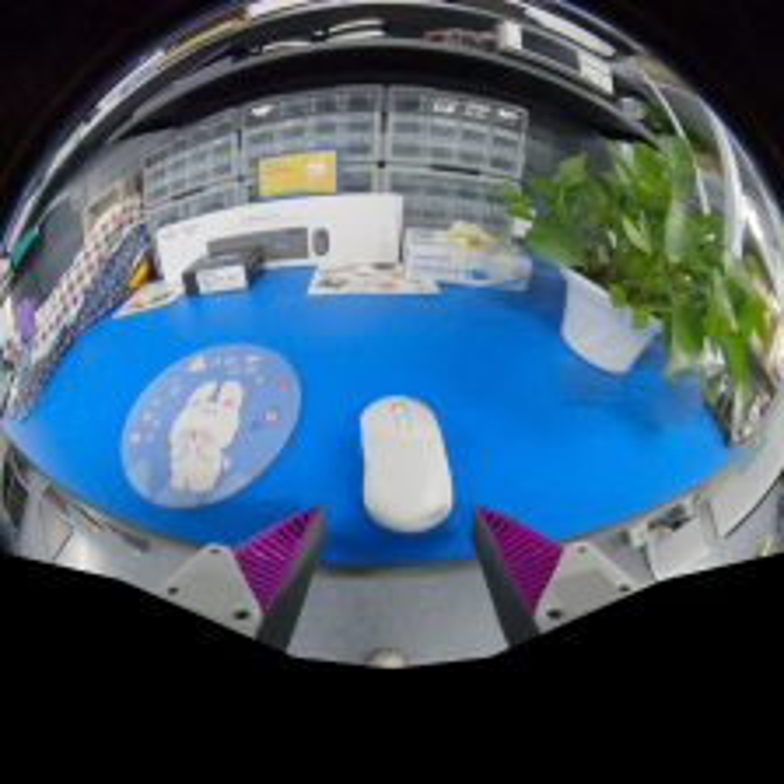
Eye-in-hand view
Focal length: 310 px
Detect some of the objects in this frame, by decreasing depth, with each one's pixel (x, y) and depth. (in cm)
clear plastic drawer: [428, 197]; 51.3 cm
paper card: [330, 278]; 48.7 cm
white keyboard box: [358, 225]; 48.7 cm
paper card: [152, 295]; 48.4 cm
clear plastic drawer: [355, 176]; 47.3 cm
clear plastic drawer: [222, 197]; 46.4 cm
white blue tissue box: [425, 253]; 45.7 cm
small black box: [232, 271]; 43.8 cm
yellow card: [302, 173]; 41.1 cm
round blue mouse pad: [208, 425]; 24.8 cm
white computer mouse: [407, 474]; 19.7 cm

